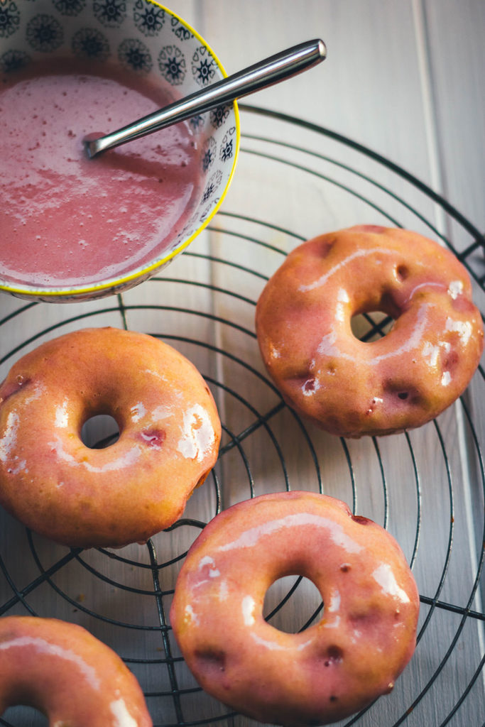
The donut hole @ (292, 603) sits 37 cm from the camera.
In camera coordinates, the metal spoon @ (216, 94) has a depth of 33 cm.
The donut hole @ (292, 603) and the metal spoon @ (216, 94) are 19 cm apart.
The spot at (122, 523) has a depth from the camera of 33 cm.
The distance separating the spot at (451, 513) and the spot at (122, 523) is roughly 13 cm.
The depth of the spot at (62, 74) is 34 cm.
